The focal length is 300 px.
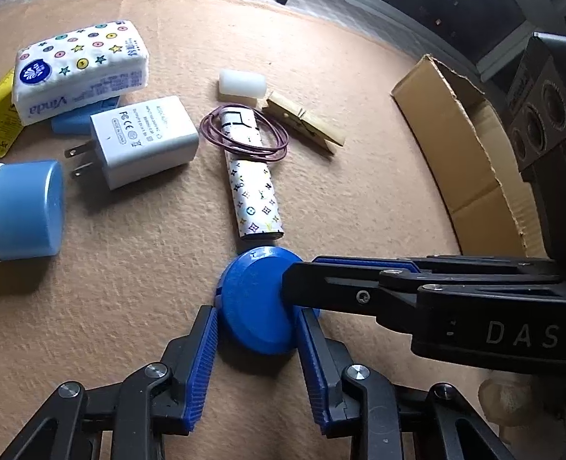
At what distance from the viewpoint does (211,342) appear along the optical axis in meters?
0.104

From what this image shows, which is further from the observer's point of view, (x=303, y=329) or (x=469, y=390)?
(x=469, y=390)

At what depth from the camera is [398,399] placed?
0.068 metres

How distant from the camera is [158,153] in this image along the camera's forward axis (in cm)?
12.2

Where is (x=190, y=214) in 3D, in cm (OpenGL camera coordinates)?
(-4.5, 0.8, -14.0)

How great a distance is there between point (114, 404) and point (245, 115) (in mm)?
160

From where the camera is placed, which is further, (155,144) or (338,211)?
(338,211)

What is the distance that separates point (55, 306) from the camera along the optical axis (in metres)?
0.095

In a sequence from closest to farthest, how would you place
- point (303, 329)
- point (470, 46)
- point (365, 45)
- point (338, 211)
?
1. point (303, 329)
2. point (338, 211)
3. point (365, 45)
4. point (470, 46)

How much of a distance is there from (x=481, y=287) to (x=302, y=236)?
0.354ft

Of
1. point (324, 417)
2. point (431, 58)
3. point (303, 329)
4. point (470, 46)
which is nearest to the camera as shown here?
point (324, 417)

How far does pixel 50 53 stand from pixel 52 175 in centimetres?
7.8

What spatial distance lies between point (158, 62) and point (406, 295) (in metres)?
0.202

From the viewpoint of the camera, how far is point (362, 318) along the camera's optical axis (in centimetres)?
16.2

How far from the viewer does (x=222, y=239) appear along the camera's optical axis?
0.467 ft

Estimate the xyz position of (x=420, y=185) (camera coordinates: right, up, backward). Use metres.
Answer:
(0.125, 0.041, -0.244)

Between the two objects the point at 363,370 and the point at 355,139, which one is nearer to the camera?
the point at 363,370

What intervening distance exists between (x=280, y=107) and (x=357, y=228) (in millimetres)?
94

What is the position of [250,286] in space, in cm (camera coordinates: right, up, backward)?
(-1.3, -2.4, -12.2)

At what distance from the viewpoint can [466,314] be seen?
59mm

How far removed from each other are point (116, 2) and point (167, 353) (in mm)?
288

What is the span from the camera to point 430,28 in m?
0.565

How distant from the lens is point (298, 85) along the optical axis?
0.219 metres
